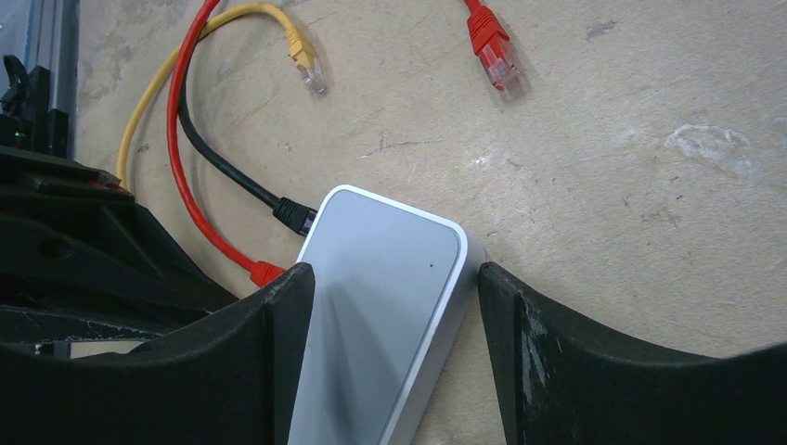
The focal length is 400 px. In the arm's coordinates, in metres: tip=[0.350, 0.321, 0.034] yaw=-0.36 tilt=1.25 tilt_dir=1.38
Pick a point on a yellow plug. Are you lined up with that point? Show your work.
Yellow plug: at (302, 50)
Spot straight below the gripper: (395, 299)
Offset right in the picture ≈ -0.054 m
Offset up in the picture ≈ 0.142 m
Picture right, in the arm's axes = (cos(yaw), sin(yaw)) = (cos(-0.36), sin(-0.36)) = (0.936, -0.352)
Picture up, in the arm's axes = (-sin(yaw), cos(yaw)) = (0.352, 0.936)
Move = offset right × picture right + offset up × picture up = -0.054 × (0.936, -0.352) + 0.142 × (0.352, 0.936) = (-0.001, 0.152) m
Target = tip + move = (0.350, 0.321) + (-0.001, 0.152) = (0.349, 0.473) m
Length of the move = √((-0.001)² + 0.152²) = 0.152 m
Lined up (within 0.02 m)? 0.152 ≥ 0.02, so no
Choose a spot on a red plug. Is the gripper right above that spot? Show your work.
Red plug: at (493, 48)
Spot straight below the gripper: (395, 299)
Offset right in the picture ≈ 0.046 m
Offset up in the picture ≈ 0.099 m
Picture right, in the arm's axes = (cos(yaw), sin(yaw)) = (cos(-0.36), sin(-0.36)) = (0.936, -0.352)
Picture up, in the arm's axes = (-sin(yaw), cos(yaw)) = (0.352, 0.936)
Move = offset right × picture right + offset up × picture up = 0.046 × (0.936, -0.352) + 0.099 × (0.352, 0.936) = (0.078, 0.076) m
Target = tip + move = (0.350, 0.321) + (0.078, 0.076) = (0.428, 0.397) m
Length of the move = √(0.078² + 0.076²) = 0.109 m
Lined up (within 0.02 m)? 0.109 ≥ 0.02, so no
